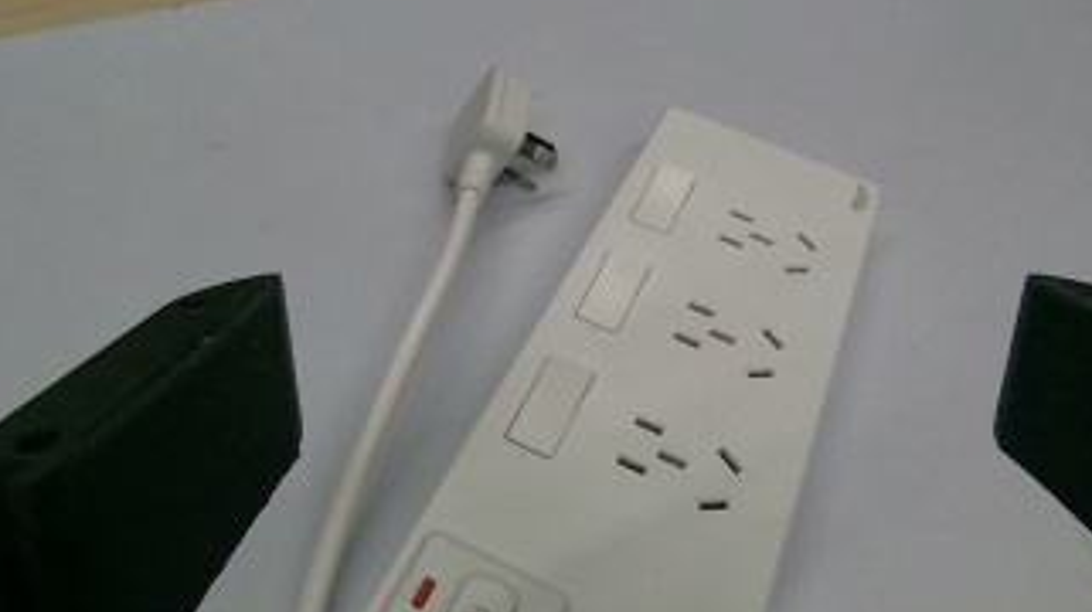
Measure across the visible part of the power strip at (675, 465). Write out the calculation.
True span ≈ 8.3 cm
Opposite edges: (513, 369), (785, 531)
Span in the image = sqrt((785 - 513)^2 + (531 - 369)^2) = 317 px
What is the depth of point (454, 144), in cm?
27.4
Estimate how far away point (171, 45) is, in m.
0.303
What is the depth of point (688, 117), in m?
0.278
